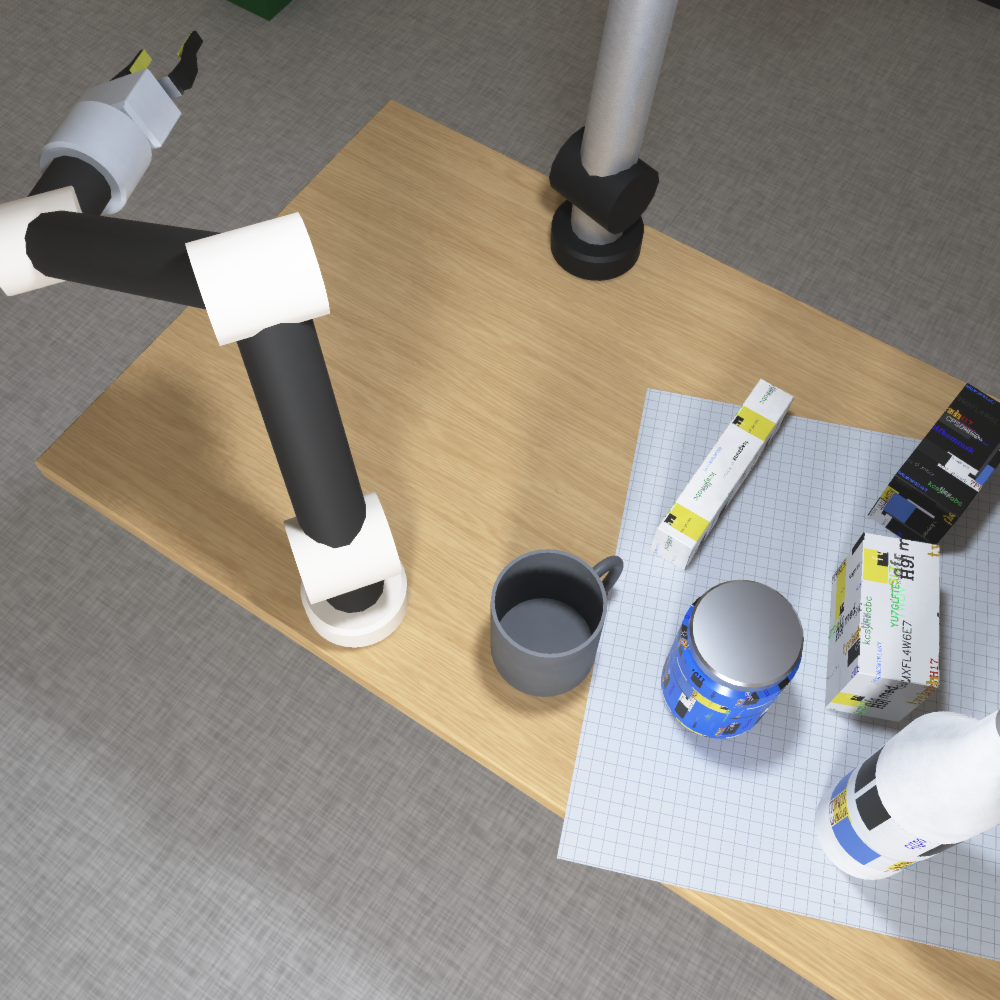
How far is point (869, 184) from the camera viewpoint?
203.5cm

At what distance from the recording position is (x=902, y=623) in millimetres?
828

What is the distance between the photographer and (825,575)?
0.945 metres

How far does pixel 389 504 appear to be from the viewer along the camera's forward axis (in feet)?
3.196

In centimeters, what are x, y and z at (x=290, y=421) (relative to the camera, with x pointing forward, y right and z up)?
(73.3, -14.0, 5.3)

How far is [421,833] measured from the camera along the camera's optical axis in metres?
1.489

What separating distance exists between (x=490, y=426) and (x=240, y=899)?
0.811m

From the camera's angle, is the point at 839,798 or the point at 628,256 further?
the point at 628,256

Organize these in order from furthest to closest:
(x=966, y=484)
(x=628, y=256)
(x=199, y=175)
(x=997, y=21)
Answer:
(x=997, y=21) → (x=199, y=175) → (x=628, y=256) → (x=966, y=484)

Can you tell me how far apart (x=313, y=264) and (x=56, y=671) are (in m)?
1.132

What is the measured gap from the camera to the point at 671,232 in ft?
6.488

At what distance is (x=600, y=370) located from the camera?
1042 mm

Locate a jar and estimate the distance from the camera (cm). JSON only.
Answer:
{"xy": [731, 658], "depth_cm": 77.3}

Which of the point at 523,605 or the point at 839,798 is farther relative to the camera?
the point at 523,605

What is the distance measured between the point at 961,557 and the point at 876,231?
1194mm

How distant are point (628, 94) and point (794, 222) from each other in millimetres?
1170

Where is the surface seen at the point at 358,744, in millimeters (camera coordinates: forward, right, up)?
(1544, -200, -345)

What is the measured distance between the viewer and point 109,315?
1882 mm
